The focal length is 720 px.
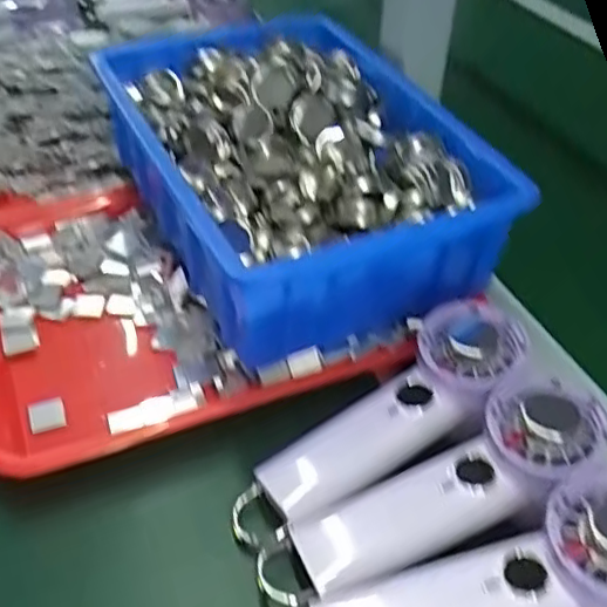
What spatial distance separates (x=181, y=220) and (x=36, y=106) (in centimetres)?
22.7

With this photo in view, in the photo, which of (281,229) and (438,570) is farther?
(281,229)

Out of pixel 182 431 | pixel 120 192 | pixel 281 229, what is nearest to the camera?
pixel 182 431

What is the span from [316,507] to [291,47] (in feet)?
1.12

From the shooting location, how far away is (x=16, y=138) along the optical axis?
1.998 feet

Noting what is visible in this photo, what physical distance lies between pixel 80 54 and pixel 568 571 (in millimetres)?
539

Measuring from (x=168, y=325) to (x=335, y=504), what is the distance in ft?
0.61

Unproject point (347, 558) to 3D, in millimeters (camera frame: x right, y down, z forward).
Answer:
(22, 126, 359)

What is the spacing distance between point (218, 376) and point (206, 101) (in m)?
0.19

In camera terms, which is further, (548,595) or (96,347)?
(96,347)

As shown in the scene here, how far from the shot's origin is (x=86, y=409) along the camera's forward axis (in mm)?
462

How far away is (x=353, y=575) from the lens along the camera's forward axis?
352mm

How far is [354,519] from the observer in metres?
0.37

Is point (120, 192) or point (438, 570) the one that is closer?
point (438, 570)

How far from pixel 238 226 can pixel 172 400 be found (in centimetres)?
11.5

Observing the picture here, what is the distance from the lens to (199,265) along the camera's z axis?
1.577 ft

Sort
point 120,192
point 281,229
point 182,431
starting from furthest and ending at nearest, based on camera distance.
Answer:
point 120,192 > point 281,229 > point 182,431

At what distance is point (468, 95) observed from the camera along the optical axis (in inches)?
23.43

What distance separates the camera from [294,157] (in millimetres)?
472

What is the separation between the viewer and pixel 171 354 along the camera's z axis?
47.6cm

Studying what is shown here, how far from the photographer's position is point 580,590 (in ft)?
1.07

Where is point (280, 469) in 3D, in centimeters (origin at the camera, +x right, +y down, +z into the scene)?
(-1.2, 9.0, 39.3)

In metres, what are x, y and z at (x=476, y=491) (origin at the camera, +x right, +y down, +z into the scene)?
(0.089, 0.097, 0.373)
